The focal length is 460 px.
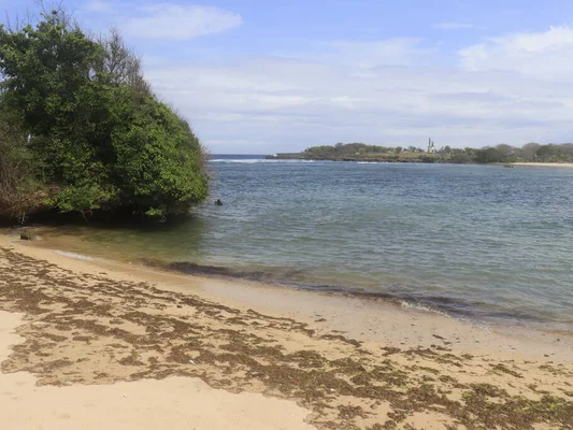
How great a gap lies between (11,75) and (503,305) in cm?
2040

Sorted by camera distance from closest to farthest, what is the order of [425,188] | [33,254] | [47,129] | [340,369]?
[340,369] → [33,254] → [47,129] → [425,188]

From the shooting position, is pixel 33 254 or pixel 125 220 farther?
pixel 125 220

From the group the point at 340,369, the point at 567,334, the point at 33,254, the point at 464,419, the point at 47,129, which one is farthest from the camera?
the point at 47,129

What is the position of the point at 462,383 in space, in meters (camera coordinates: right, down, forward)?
(2.50, 2.39, 6.52)

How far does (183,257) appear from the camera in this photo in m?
15.6

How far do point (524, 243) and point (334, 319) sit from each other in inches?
498

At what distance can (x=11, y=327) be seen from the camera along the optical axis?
715 cm

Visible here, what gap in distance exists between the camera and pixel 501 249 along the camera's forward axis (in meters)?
17.4

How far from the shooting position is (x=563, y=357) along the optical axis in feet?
27.1

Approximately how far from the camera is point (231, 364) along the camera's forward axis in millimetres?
6430

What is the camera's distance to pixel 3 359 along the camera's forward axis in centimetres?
594

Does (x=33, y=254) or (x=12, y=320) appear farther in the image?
(x=33, y=254)

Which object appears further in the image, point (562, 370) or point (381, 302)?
point (381, 302)

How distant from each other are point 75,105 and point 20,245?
6.92 m

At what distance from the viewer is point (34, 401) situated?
496cm

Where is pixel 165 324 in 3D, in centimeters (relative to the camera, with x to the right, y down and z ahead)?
(-215, 193, 815)

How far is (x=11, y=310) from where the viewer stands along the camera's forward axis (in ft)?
26.3

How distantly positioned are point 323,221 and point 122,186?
398 inches

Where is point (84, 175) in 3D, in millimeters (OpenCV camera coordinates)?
(-8496, -1648, 19338)

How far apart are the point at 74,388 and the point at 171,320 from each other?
3121 millimetres

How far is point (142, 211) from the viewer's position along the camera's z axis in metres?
21.8

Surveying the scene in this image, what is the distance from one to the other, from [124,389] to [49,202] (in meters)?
15.2
